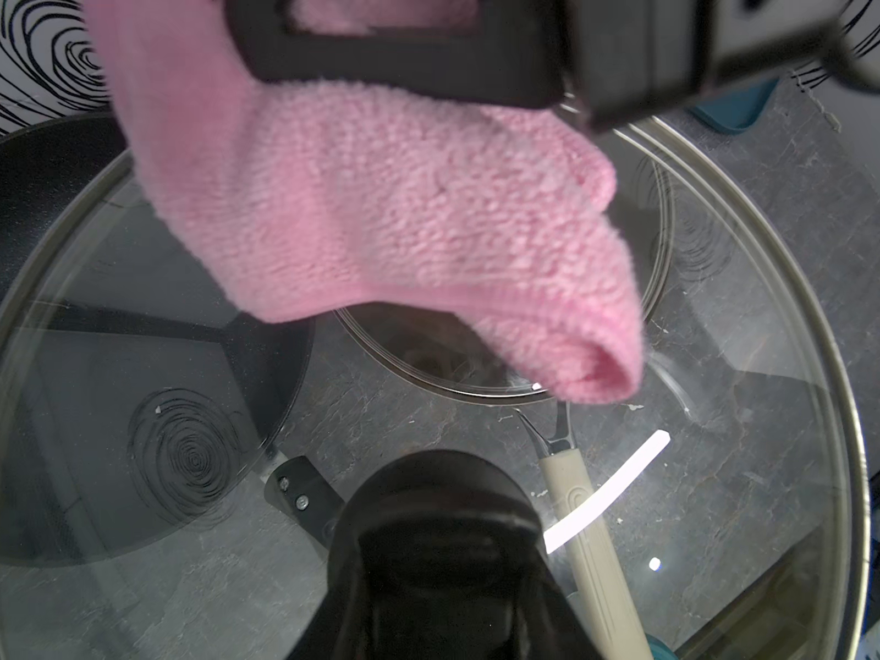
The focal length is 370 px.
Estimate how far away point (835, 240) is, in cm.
43.8
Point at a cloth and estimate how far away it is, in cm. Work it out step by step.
Position in the image: (407, 218)
Opposite edges: (119, 119), (637, 294)
Apparent size = sqrt((637 - 119)^2 + (294 - 119)^2) = 547 px
True size ≈ 11.7 cm
Distance from the camera = focal length * true size / apparent size = 370 * 11.7 / 547 = 7.9 cm
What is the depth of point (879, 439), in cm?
39.6
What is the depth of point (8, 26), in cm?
32.9
